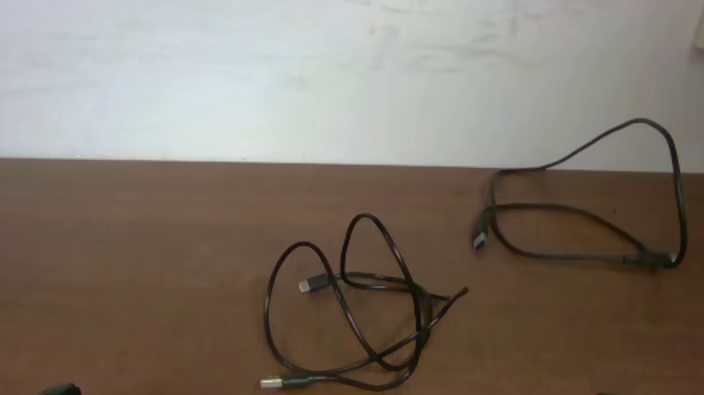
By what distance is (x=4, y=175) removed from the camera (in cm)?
59.6

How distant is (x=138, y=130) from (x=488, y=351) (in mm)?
481

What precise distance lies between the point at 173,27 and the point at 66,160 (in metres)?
0.22

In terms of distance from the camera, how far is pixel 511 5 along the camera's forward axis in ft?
1.78

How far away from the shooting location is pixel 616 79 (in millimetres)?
573

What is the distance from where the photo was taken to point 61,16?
1.853ft

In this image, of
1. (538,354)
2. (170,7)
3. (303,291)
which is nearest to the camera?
(538,354)

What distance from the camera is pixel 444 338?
35.7 centimetres

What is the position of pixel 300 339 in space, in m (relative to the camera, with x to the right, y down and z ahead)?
(-0.036, 0.098, 0.353)

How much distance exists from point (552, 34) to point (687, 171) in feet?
0.79

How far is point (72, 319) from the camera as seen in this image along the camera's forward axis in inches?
14.54

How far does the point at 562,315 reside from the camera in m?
0.38

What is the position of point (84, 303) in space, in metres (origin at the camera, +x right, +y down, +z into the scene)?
(-0.205, 0.081, 0.387)

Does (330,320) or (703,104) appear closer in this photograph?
(330,320)

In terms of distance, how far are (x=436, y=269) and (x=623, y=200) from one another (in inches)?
9.83

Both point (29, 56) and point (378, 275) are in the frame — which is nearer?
point (378, 275)

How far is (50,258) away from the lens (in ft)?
1.45
